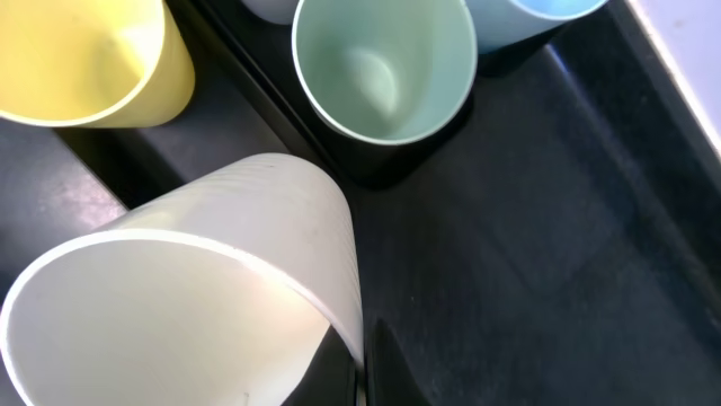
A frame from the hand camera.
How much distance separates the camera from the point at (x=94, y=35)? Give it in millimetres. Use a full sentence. Looking through the camera, the point at (x=94, y=35) is about 187 millimetres away.
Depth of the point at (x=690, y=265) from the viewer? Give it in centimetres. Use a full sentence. Measured from the camera, the point at (x=690, y=265) is 27.9 centimetres away.
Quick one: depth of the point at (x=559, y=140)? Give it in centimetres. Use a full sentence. The point at (x=559, y=140) is at a depth of 24.8 centimetres.
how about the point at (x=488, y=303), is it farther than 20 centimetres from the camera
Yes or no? yes
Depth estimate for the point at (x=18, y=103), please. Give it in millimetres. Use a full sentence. Looking through the camera, the point at (x=18, y=103) is about 128 millimetres away.
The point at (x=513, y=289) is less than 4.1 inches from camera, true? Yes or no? no
